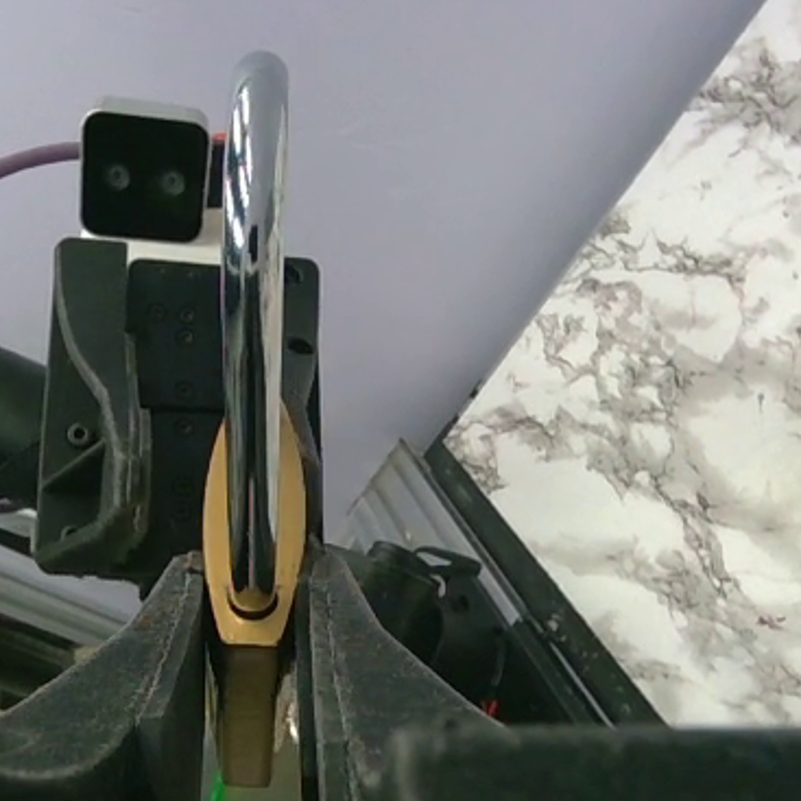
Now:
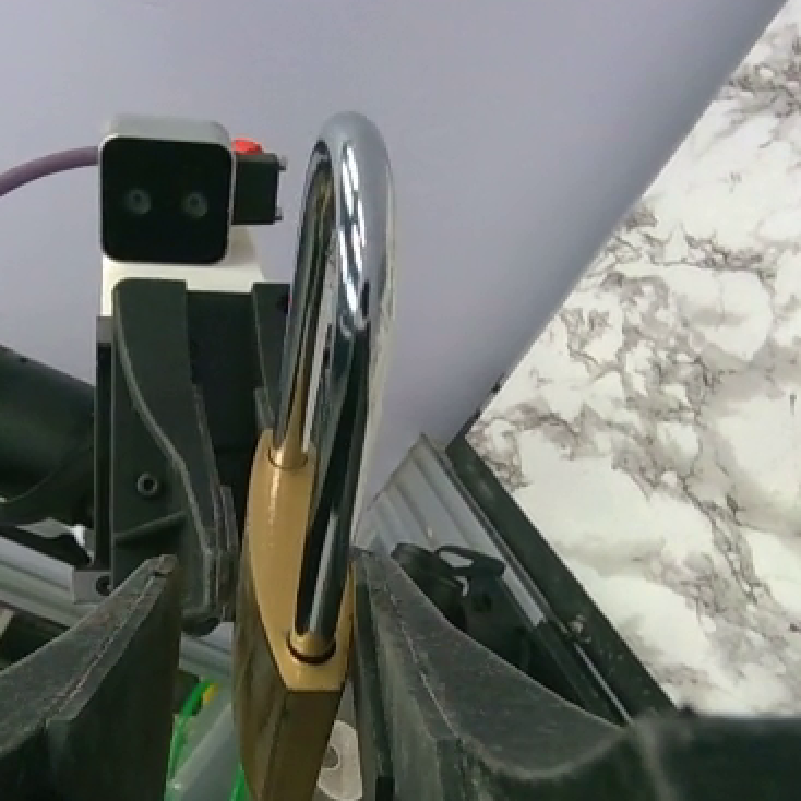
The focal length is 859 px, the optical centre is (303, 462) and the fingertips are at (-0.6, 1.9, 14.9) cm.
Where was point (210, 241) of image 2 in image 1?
[185, 219]
